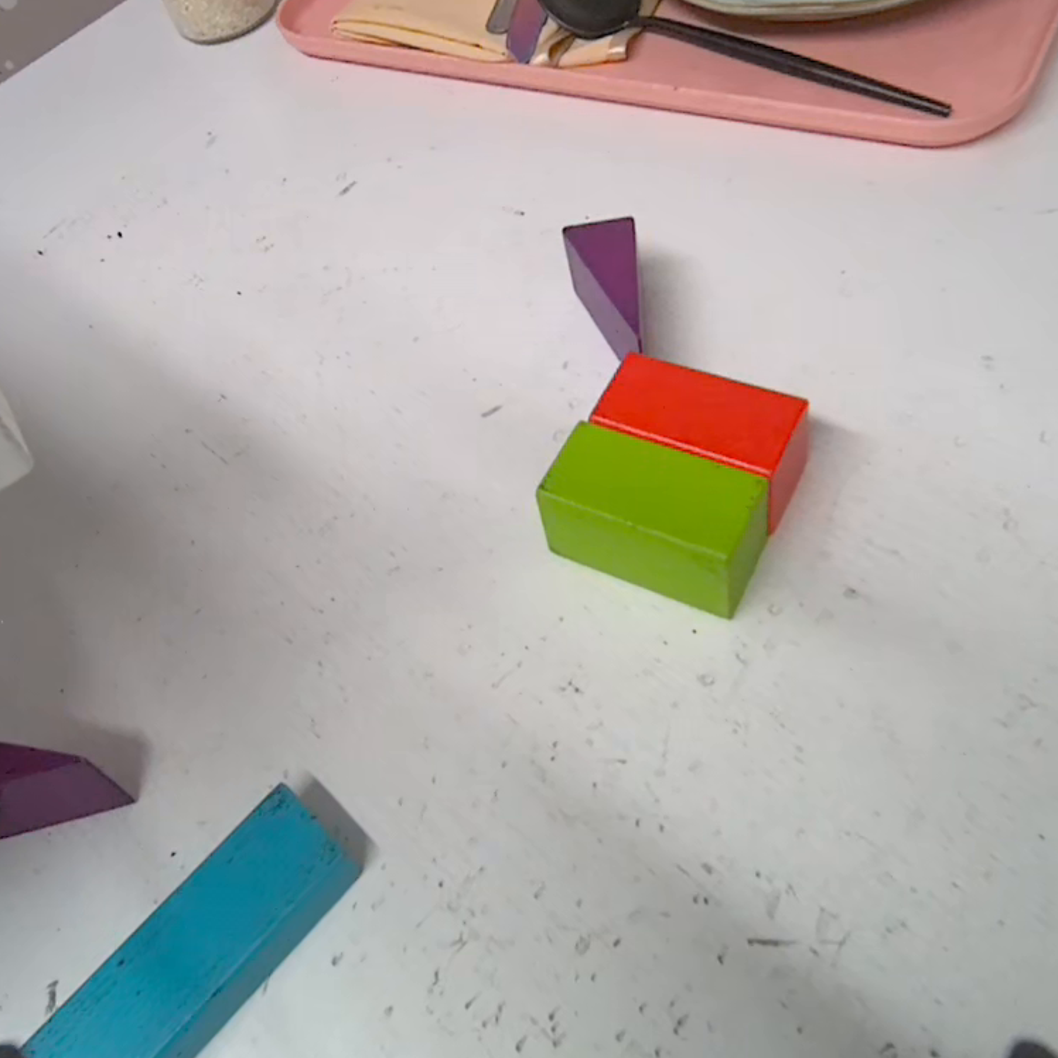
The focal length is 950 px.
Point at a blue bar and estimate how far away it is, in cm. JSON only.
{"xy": [120, 1038], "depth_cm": 23.1}
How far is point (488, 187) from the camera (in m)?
0.417
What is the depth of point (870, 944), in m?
0.224
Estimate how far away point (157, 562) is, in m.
0.333
